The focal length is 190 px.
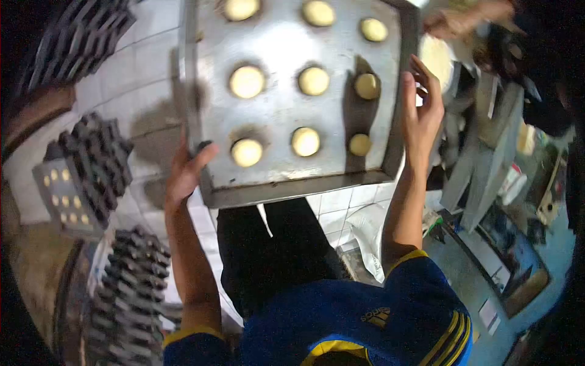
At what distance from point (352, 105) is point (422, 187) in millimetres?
212

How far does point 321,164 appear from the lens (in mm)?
414

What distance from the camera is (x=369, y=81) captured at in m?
0.317

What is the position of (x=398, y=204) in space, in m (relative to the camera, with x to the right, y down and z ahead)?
(0.203, 0.035, 0.321)

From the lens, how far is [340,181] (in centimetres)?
45.1

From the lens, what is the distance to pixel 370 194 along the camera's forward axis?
164.2cm

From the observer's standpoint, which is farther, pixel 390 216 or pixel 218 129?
pixel 390 216

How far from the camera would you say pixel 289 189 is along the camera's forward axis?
1.266 ft

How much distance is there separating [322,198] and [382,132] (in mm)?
1112

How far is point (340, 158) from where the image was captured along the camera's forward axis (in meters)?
0.417

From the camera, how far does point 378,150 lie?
0.434m

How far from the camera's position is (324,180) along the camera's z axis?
0.435 meters

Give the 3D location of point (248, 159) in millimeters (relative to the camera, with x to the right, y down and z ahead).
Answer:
(-78, -48, 337)

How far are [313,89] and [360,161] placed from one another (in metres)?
0.215

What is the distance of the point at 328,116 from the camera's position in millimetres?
359

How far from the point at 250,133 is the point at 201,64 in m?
0.157

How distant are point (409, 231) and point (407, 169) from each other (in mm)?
126

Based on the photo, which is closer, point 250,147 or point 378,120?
point 250,147

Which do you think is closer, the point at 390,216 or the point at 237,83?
the point at 237,83

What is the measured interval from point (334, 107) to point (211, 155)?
0.813 ft

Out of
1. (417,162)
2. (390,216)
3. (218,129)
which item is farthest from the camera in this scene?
(390,216)

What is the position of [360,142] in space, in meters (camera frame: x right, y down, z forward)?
(0.159, -0.099, 0.411)

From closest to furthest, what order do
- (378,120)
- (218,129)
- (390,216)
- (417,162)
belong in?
1. (417,162)
2. (218,129)
3. (390,216)
4. (378,120)
